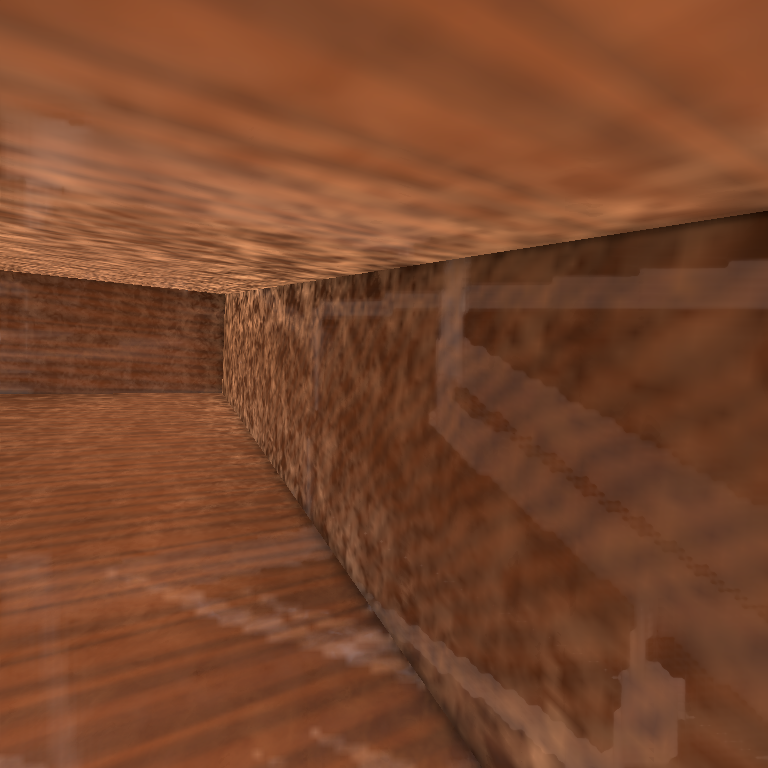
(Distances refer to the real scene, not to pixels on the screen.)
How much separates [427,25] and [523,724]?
0.46 metres

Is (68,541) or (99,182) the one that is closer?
(99,182)

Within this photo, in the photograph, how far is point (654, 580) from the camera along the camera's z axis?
251 millimetres

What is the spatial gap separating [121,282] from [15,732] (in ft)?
5.41

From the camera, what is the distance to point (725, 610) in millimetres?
219

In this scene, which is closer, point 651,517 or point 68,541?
point 651,517

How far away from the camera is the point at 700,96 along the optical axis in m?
0.12

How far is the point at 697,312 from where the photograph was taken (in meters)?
0.23

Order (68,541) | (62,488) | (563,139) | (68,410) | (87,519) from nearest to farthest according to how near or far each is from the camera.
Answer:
(563,139) < (68,541) < (87,519) < (62,488) < (68,410)

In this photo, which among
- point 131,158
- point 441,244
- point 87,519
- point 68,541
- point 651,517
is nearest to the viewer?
point 131,158

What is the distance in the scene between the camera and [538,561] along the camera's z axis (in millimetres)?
327

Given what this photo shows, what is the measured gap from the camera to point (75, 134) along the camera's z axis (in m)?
0.19

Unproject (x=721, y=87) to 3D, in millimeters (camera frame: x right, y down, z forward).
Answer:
(96, -84, 114)

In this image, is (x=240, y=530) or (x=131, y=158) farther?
(x=240, y=530)

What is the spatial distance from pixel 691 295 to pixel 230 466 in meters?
1.05

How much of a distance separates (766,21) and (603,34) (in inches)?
1.32

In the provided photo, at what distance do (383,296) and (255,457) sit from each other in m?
0.77

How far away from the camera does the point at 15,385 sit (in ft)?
5.32

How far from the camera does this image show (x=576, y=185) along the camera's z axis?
0.20m

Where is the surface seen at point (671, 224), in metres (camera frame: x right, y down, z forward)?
(0.173, -0.096, 0.242)

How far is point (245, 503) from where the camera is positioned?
2.843ft

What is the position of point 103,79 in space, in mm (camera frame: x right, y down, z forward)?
(-97, -105, 139)

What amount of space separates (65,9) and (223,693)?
0.55 metres
